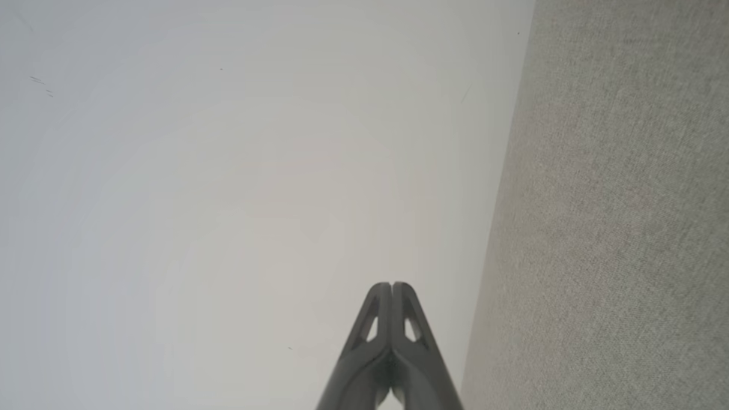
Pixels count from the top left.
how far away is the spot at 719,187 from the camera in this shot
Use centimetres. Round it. 13 cm
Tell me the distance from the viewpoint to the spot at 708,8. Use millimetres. 136 mm
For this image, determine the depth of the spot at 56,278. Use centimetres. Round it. 63 cm
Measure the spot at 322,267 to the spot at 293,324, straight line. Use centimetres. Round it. 14 cm
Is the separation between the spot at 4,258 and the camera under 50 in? yes
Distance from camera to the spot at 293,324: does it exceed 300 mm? yes
